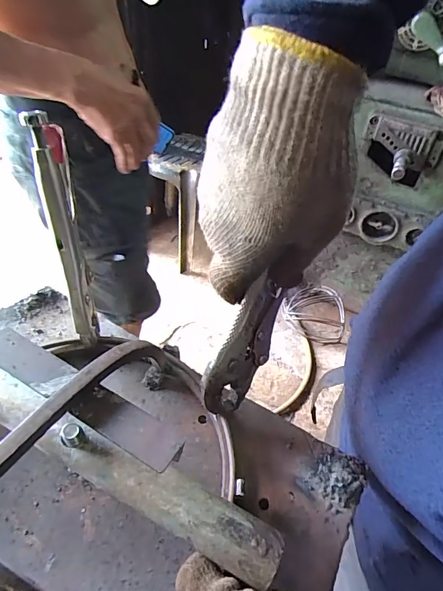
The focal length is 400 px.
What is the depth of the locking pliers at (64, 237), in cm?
29.8
